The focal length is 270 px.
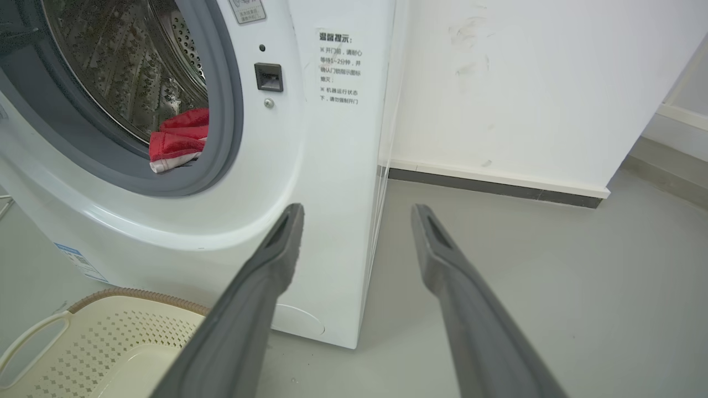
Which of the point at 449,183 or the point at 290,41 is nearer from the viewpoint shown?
the point at 290,41

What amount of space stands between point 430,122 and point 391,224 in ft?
1.08

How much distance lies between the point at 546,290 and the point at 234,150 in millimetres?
714

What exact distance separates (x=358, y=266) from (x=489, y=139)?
66.4 centimetres

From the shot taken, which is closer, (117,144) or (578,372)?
(117,144)

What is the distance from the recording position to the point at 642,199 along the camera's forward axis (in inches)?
34.67

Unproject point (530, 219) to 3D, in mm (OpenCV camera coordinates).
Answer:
(536, 70, 803)

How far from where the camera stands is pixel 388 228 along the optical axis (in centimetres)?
76.8

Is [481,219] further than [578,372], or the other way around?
[481,219]

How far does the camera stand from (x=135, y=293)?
42.0 cm

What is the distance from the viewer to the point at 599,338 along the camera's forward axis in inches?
20.65

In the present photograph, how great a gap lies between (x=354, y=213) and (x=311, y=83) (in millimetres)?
130

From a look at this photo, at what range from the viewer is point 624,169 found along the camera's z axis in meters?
1.02

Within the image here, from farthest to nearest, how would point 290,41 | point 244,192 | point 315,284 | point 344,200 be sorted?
1. point 315,284
2. point 244,192
3. point 344,200
4. point 290,41

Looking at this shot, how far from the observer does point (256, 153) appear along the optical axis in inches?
11.07

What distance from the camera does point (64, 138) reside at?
337 mm

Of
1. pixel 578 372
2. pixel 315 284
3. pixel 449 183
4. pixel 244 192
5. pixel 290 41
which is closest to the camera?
pixel 290 41

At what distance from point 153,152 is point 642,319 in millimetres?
988

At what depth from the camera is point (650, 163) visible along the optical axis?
0.96 meters

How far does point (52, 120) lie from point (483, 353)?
1.714 ft

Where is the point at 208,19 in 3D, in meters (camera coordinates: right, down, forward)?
(-0.113, -0.140, 0.208)

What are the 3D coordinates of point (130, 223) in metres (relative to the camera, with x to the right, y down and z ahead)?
(-0.344, 0.042, 0.409)

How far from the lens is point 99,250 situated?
0.46m
